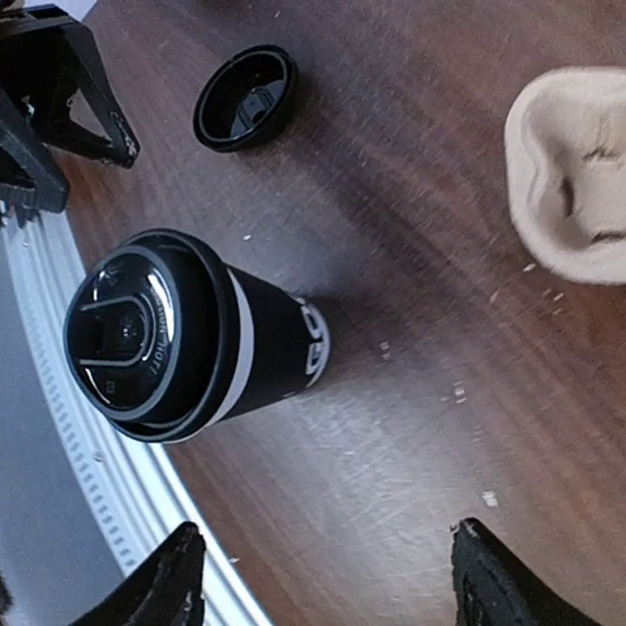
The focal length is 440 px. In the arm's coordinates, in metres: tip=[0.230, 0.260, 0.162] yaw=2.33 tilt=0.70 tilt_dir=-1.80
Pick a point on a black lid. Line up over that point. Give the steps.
Black lid: at (244, 104)
Going straight down, the gripper lands at: (445, 447)
Offset right in the picture ≈ -0.126 m
Offset up in the picture ≈ 0.236 m
Picture right, in the arm's axes = (cos(yaw), sin(yaw)) = (cos(2.33), sin(2.33)) = (-0.688, 0.725)
Picture up, in the arm's axes = (-sin(yaw), cos(yaw)) = (-0.725, -0.688)
Move = offset right × picture right + offset up × picture up = -0.126 × (-0.688, 0.725) + 0.236 × (-0.725, -0.688) = (-0.084, -0.254) m
Target = tip + move = (0.230, 0.260) + (-0.084, -0.254) = (0.146, 0.006) m
Distance to move = √((-0.084)² + (-0.254)²) = 0.268 m
Lined up to begin with (within 0.02 m)? 0.268 ≥ 0.02, so no
